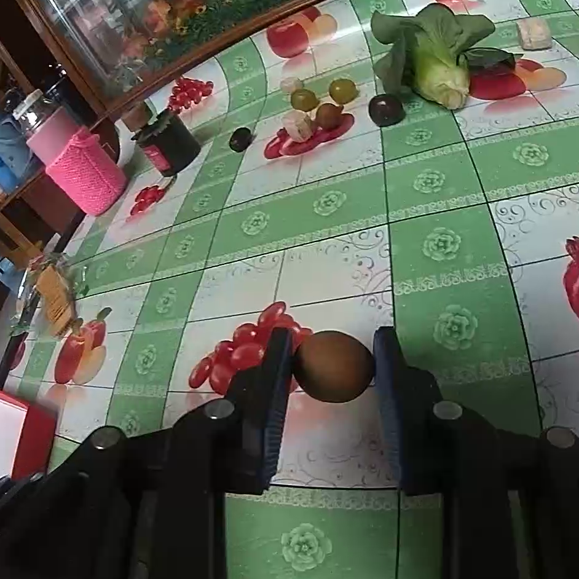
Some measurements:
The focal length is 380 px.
**Question:** Tell me how wide the brown fruit at column 332, row 364 is. No need to be exact.
**Answer:** Approximately 24 millimeters.

**Question:** Estimate the camera's range to the brown fruit at column 332, row 364. No need to be exact.
**Answer:** 111 millimeters.

